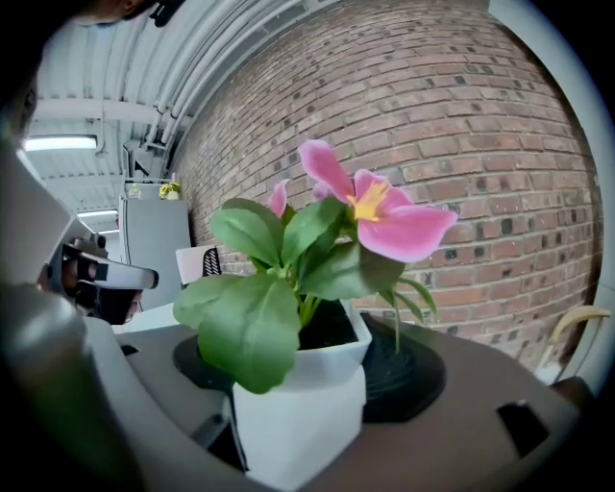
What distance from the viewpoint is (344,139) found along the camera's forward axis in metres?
0.401

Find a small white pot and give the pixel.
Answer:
(298, 412)

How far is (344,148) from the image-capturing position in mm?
406

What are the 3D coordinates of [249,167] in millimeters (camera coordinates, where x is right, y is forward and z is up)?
(-289, 641, 371)

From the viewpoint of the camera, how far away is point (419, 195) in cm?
32.0

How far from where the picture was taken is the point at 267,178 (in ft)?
1.917

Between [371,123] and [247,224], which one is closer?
[247,224]

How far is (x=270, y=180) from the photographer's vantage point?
57.7 cm

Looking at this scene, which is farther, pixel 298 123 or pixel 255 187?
pixel 255 187

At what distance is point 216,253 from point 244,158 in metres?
0.630

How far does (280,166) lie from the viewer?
544 mm

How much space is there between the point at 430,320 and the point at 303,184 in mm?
612

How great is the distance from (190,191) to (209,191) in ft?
1.660

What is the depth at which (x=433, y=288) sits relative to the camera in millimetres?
320

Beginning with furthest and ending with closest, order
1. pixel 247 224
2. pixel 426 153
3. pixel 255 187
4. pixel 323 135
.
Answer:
pixel 255 187 > pixel 323 135 > pixel 426 153 > pixel 247 224

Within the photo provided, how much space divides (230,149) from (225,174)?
0.157m

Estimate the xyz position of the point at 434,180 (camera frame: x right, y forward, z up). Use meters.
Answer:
(0.335, 0.292, 0.165)

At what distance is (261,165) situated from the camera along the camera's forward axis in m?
0.597
